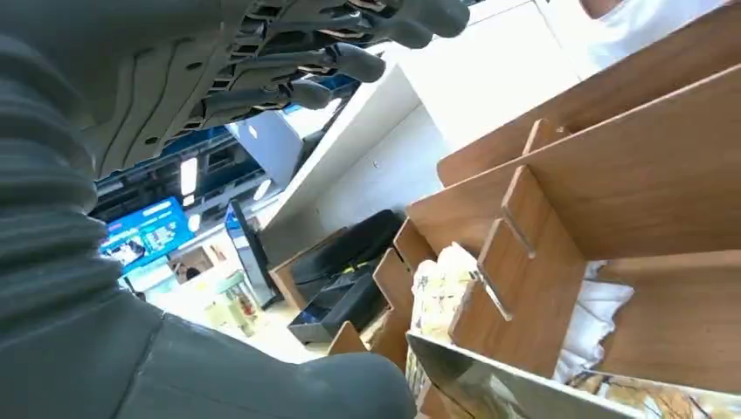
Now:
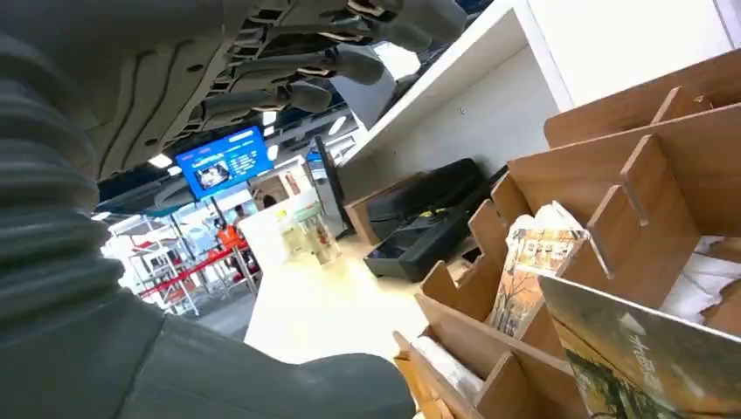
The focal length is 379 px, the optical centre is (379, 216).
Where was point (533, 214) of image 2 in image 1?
[435, 258]
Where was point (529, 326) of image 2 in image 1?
[428, 390]
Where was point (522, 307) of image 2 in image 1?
hidden
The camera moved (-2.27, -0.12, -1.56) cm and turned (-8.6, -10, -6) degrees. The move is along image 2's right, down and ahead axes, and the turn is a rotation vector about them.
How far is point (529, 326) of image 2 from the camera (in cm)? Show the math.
In image 1: (428, 390)
Lens distortion: small
With the camera's turn undone = (428, 390) rotated by (8.6, 10, 6) degrees = (477, 337)
Disparity in x = 477 - 529 = -52 px
Pixels from centre = 477 - 379 = 98 px
Depth = (focal length × move right - pixels from centre × move ahead) / disparity = (379 × (-2.27) - 98 × (-1.56)) / (-52) = (-860.33 - (-152.88)) / (-52) = -707.45 / (-52) = 13.6 cm
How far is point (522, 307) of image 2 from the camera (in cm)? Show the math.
In image 1: hidden, so can't triangulate
Depth by eye ≈ 18.4 cm
